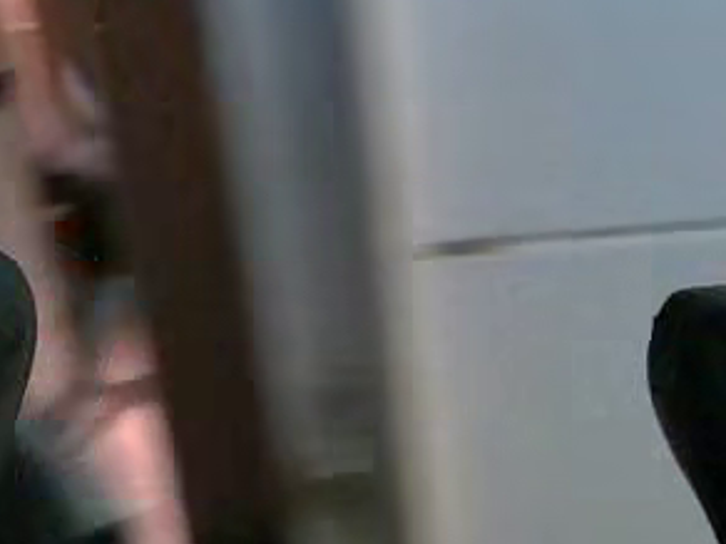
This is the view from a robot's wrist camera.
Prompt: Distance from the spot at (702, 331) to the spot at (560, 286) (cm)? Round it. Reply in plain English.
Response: Approximately 26 cm.

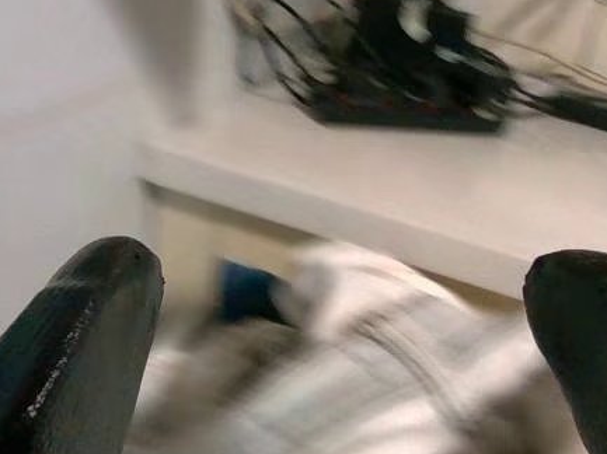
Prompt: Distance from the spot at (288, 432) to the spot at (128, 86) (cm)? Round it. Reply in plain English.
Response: Approximately 30 cm.

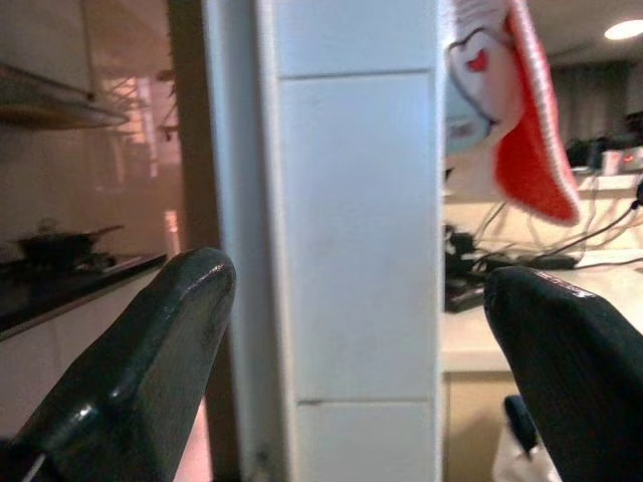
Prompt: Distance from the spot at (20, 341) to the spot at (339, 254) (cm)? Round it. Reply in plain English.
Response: Approximately 92 cm.

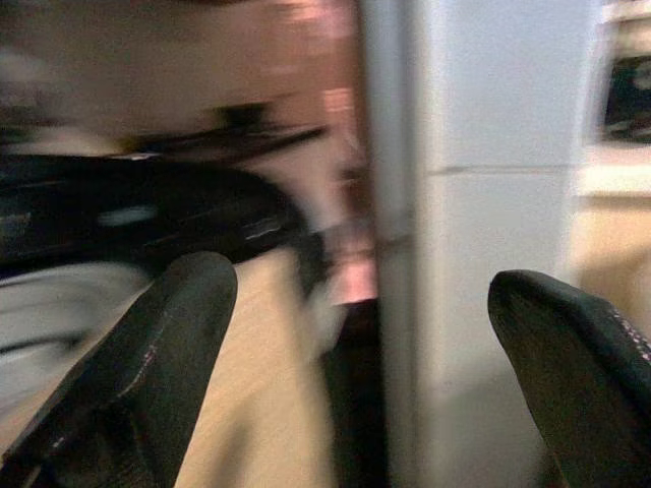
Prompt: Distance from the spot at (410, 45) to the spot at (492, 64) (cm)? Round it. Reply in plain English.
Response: Approximately 7 cm.

